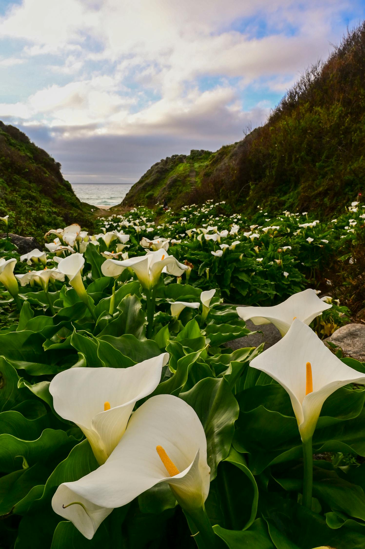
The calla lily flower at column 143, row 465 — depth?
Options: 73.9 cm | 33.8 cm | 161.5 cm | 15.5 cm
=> 33.8 cm
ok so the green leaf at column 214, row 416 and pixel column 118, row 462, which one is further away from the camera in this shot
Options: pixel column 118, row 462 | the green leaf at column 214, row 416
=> the green leaf at column 214, row 416
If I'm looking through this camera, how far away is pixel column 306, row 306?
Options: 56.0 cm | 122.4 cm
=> 56.0 cm
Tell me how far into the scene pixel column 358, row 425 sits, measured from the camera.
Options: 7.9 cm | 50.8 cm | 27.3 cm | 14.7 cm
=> 50.8 cm
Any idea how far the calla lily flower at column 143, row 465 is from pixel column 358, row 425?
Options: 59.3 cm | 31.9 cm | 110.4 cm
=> 31.9 cm
